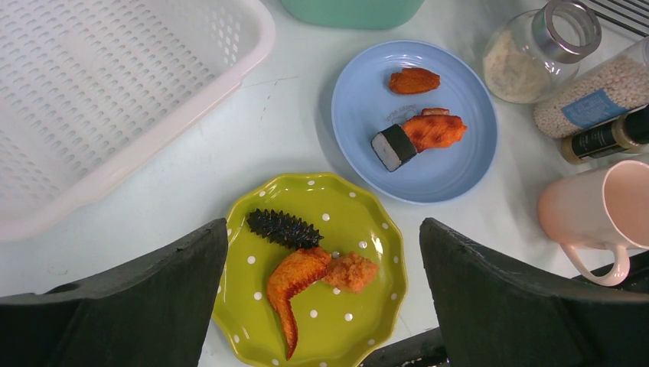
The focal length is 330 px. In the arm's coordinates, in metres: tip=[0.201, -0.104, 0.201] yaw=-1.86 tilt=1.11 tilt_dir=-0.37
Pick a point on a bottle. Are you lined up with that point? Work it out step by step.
Bottle: pixel (621, 135)
Going straight down, the gripper lands at: (297, 244)
Error right in the picture ≈ 0.346 m
Error up in the picture ≈ 0.114 m
Picture right, in the arm's axes = (cos(yaw), sin(yaw)) = (cos(-1.86), sin(-1.86)) = (-0.285, -0.958)
Picture up, in the arm's axes = (-sin(yaw), cos(yaw)) = (0.958, -0.285)
Move = error right × picture right + error up × picture up = 0.346 × (-0.285, -0.958) + 0.114 × (0.958, -0.285) = (0.011, -0.364) m
Target = tip + move = (0.201, -0.104) + (0.011, -0.364) = (0.212, -0.468) m
Length of the move = √(0.011² + (-0.364)²) = 0.364 m
Lined up (within 0.02 m)? 0.364 ≥ 0.02, so no
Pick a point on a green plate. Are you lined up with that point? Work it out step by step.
Green plate: pixel (344, 210)
Going straight down, the gripper lands at: (297, 244)
Error right in the picture ≈ 0.050 m
Error up in the picture ≈ 0.036 m
Picture right, in the arm's axes = (cos(yaw), sin(yaw)) = (cos(-1.86), sin(-1.86)) = (-0.285, -0.958)
Picture up, in the arm's axes = (-sin(yaw), cos(yaw)) = (0.958, -0.285)
Move = error right × picture right + error up × picture up = 0.050 × (-0.285, -0.958) + 0.036 × (0.958, -0.285) = (0.020, -0.058) m
Target = tip + move = (0.201, -0.104) + (0.020, -0.058) = (0.221, -0.162) m
Length of the move = √(0.020² + (-0.058)²) = 0.061 m
Lined up (within 0.02 m)? 0.061 ≥ 0.02, so no
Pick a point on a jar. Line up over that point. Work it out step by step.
Jar: pixel (607, 92)
Going straight down, the gripper lands at: (297, 244)
Error right in the picture ≈ 0.314 m
Error up in the picture ≈ 0.153 m
Picture right, in the arm's axes = (cos(yaw), sin(yaw)) = (cos(-1.86), sin(-1.86)) = (-0.285, -0.958)
Picture up, in the arm's axes = (-sin(yaw), cos(yaw)) = (0.958, -0.285)
Move = error right × picture right + error up × picture up = 0.314 × (-0.285, -0.958) + 0.153 × (0.958, -0.285) = (0.057, -0.344) m
Target = tip + move = (0.201, -0.104) + (0.057, -0.344) = (0.258, -0.448) m
Length of the move = √(0.057² + (-0.344)²) = 0.349 m
Lined up already (within 0.02 m)? 0.349 ≥ 0.02, so no
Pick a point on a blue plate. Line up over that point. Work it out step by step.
Blue plate: pixel (442, 172)
Going straight down, the gripper lands at: (297, 244)
Error right in the picture ≈ 0.169 m
Error up in the picture ≈ 0.084 m
Picture right, in the arm's axes = (cos(yaw), sin(yaw)) = (cos(-1.86), sin(-1.86)) = (-0.285, -0.958)
Picture up, in the arm's axes = (-sin(yaw), cos(yaw)) = (0.958, -0.285)
Move = error right × picture right + error up × picture up = 0.169 × (-0.285, -0.958) + 0.084 × (0.958, -0.285) = (0.032, -0.186) m
Target = tip + move = (0.201, -0.104) + (0.032, -0.186) = (0.233, -0.290) m
Length of the move = √(0.032² + (-0.186)²) = 0.189 m
Lined up already (within 0.02 m)? 0.189 ≥ 0.02, so no
